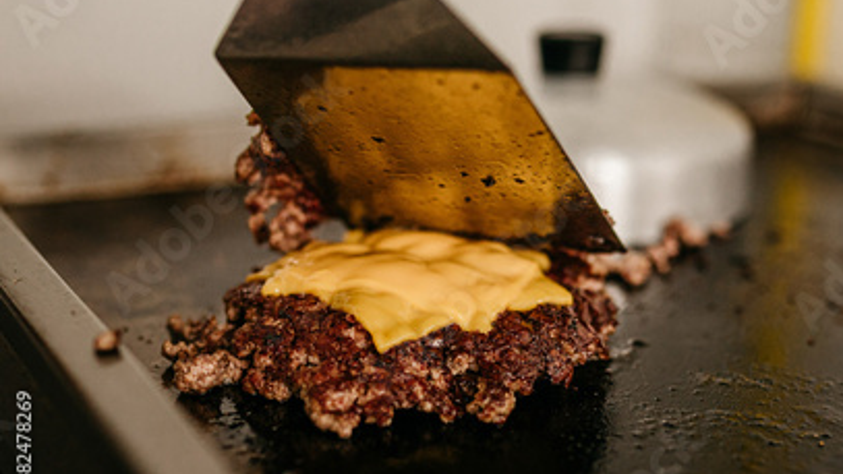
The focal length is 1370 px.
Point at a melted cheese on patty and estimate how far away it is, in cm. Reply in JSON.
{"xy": [415, 280], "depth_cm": 41.1}
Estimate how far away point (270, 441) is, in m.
0.389
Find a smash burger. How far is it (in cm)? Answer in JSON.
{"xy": [390, 315], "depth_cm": 40.5}
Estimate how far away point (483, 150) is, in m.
0.397
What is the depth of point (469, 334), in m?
0.409
